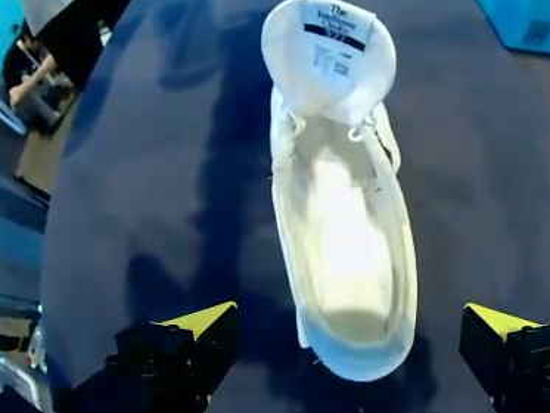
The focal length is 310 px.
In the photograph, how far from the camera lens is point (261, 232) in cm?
27.8

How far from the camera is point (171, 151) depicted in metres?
0.333

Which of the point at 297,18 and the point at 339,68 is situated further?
the point at 339,68

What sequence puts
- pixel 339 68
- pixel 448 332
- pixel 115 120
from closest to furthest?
1. pixel 339 68
2. pixel 448 332
3. pixel 115 120

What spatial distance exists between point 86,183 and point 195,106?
0.178 meters

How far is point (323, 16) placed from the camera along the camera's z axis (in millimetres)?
136

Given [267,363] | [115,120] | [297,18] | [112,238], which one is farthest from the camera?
[115,120]

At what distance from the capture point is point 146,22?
0.454 metres

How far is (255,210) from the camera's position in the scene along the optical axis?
286 millimetres

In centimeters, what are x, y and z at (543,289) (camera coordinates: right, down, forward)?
(23.6, 8.1, 19.6)

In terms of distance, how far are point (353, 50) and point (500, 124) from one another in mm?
220

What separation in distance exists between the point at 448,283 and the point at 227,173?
22.9 cm

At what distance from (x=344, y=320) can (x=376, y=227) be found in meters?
0.079

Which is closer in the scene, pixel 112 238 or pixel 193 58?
pixel 112 238

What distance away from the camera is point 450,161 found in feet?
0.843

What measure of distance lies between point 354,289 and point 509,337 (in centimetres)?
17.2

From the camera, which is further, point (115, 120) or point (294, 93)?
point (115, 120)

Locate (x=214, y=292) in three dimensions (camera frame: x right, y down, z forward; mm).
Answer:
(-57, 77, 271)

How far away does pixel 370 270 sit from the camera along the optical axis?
0.232 metres

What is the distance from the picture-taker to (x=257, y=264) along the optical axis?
270mm

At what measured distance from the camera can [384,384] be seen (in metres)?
0.213

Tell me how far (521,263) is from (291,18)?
269 millimetres

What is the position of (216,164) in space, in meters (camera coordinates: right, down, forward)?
(-0.061, -0.042, 0.313)
